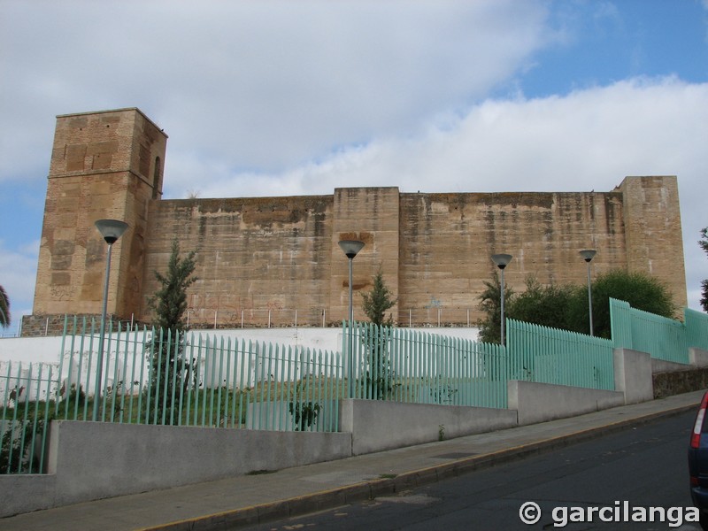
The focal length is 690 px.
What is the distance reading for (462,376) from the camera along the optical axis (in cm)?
1338

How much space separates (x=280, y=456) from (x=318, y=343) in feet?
49.0

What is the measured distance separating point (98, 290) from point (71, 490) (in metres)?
28.6

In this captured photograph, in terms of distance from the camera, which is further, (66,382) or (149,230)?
(149,230)

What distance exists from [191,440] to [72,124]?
107ft

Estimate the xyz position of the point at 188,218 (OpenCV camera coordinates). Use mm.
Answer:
(-8913, -2557, 37000)

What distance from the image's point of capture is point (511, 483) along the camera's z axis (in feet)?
28.7

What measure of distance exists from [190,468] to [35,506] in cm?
193

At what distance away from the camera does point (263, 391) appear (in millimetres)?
9781

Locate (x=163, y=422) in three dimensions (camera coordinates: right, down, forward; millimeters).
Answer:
(-2375, 1956, 8531)

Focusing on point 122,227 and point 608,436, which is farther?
point 608,436

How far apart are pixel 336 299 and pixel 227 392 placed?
24585mm

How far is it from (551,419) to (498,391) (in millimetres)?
1994

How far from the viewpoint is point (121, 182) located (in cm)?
3559

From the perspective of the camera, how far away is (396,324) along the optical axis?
107 ft

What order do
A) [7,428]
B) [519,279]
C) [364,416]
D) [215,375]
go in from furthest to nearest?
[519,279], [364,416], [215,375], [7,428]

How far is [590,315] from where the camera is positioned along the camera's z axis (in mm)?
18906

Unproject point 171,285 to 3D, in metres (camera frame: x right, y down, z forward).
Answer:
(-5.06, 0.55, 18.98)

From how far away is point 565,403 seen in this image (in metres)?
15.8

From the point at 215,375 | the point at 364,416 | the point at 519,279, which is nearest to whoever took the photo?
the point at 215,375

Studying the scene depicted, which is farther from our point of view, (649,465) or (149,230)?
(149,230)

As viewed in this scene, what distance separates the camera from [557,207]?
34844mm

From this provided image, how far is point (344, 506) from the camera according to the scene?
26.5 ft
